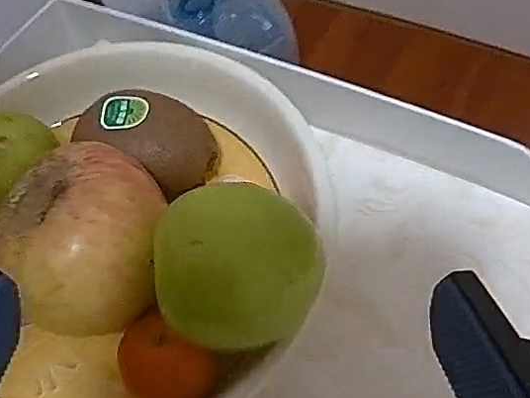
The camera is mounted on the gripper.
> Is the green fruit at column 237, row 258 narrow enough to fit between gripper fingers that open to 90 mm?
Yes
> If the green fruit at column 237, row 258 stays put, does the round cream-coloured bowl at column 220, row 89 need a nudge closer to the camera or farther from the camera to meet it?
Closer
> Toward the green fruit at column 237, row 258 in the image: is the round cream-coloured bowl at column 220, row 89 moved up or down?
Down
